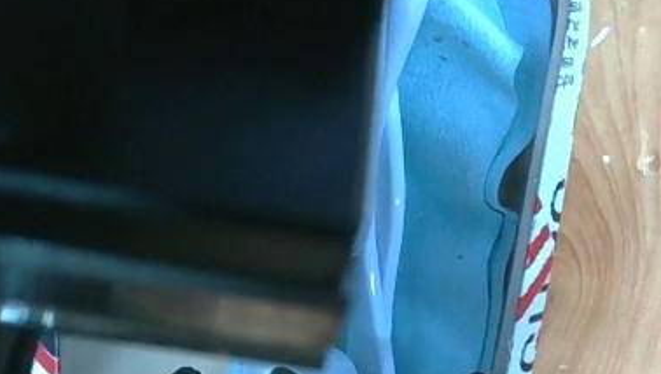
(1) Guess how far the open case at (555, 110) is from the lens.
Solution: 4.9 in.
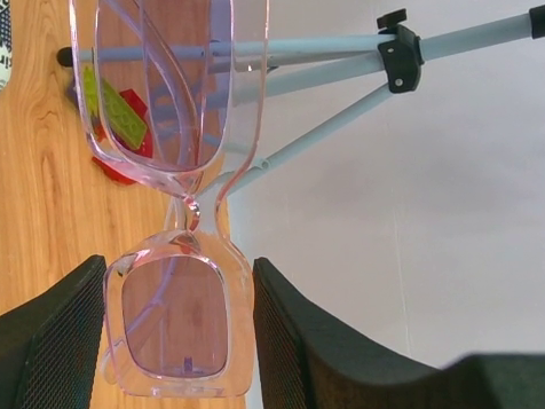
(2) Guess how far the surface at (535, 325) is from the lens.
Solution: 24.9 in.
